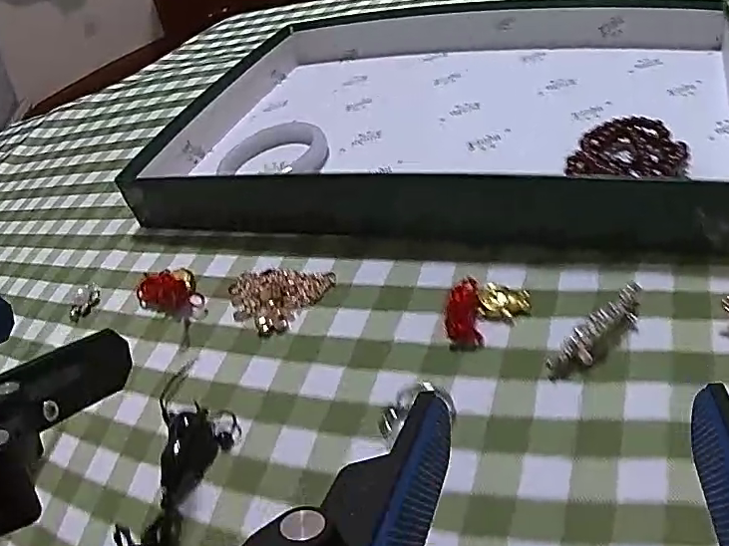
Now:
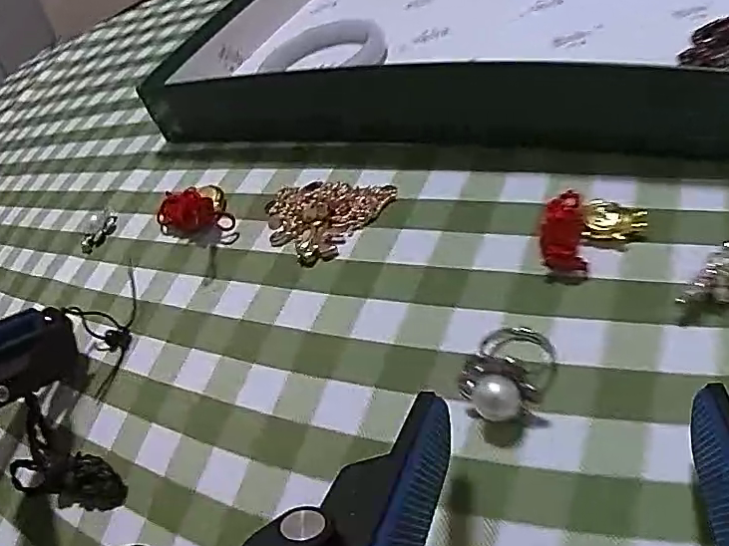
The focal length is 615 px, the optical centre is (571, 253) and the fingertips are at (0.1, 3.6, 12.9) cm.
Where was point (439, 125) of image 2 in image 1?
[370, 221]
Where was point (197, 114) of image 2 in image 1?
[168, 205]
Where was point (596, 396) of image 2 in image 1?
[484, 437]
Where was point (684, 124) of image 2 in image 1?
[567, 221]
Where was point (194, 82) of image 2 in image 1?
[166, 178]
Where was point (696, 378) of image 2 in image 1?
[563, 420]
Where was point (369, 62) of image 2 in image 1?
[314, 166]
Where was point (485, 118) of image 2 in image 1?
[407, 216]
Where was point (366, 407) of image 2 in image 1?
[312, 447]
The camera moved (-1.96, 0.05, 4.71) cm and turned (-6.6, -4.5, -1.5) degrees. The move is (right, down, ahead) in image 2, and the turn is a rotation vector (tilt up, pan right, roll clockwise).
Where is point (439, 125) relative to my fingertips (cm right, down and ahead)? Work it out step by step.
Same point in image 1: (370, 221)
Lens distortion: too large to triangulate
Depth ≈ 21.2 cm
Right of the camera ≈ -4.7 cm
Down from the camera ≈ -4.6 cm
From the fingertips = (right, down, depth) − fingertips = (-4.7, -4.6, 21.2) − (0.1, 3.6, 12.9) = (-4.8, -8.2, 8.3) cm
Between the fingers? no
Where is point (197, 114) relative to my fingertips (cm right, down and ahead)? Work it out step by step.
Same point in image 1: (168, 205)
Lens distortion: too large to triangulate
Depth ≈ 23.4 cm
Right of the camera ≈ -16.9 cm
Down from the camera ≈ -6.3 cm
From the fingertips = (right, down, depth) − fingertips = (-16.9, -6.3, 23.4) − (0.1, 3.6, 12.9) = (-17.0, -9.9, 10.5) cm
Between the fingers? no
